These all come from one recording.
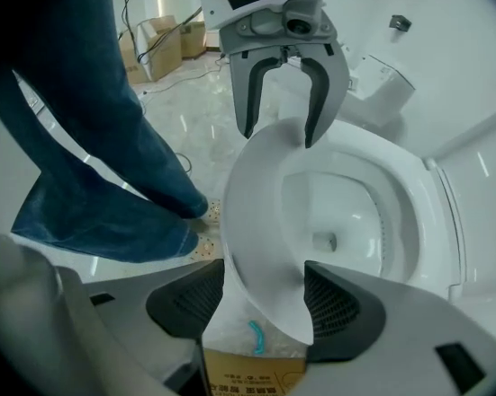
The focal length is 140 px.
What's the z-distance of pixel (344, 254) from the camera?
About 32.4 cm.
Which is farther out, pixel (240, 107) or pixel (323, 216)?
Pixel (323, 216).
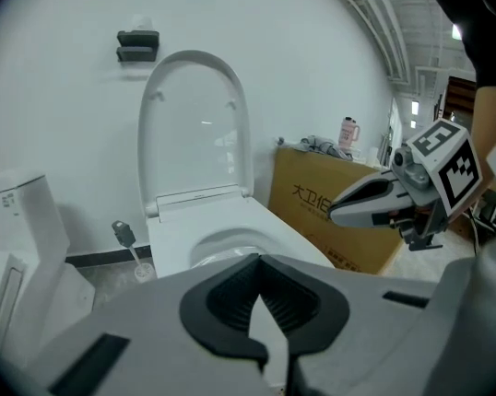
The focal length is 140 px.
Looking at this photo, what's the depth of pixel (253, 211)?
About 45.2 cm.
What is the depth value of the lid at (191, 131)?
About 40.9 cm.
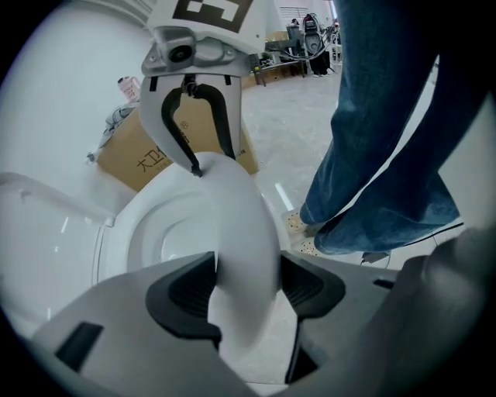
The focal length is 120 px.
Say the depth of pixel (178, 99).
About 8.7 cm.
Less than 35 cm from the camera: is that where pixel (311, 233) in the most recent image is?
No.
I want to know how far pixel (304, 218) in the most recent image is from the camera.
About 46.4 cm.
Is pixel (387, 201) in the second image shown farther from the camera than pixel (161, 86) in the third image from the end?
No.
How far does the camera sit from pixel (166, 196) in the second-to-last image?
About 40.9 cm.
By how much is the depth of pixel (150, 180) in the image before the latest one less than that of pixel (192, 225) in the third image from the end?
14.1 cm.
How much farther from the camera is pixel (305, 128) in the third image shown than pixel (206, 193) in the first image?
14.1 cm.
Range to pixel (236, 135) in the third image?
About 11.5 cm.
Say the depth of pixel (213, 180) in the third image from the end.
About 64.0 cm.
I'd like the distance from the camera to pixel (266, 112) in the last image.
About 102.6 cm.
